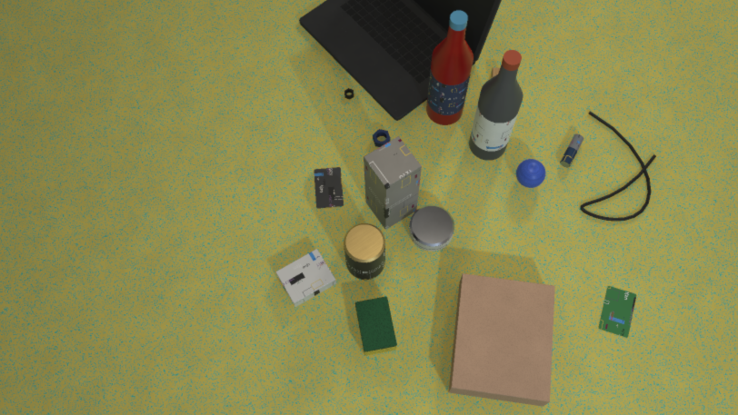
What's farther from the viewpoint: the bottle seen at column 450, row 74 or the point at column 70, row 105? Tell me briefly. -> the point at column 70, row 105
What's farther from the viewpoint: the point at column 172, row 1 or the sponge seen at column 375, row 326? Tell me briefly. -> the point at column 172, row 1
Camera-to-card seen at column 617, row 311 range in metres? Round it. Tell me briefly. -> Close to 1.3 m.
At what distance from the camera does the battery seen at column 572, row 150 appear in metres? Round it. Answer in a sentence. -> It's about 1.4 m away.
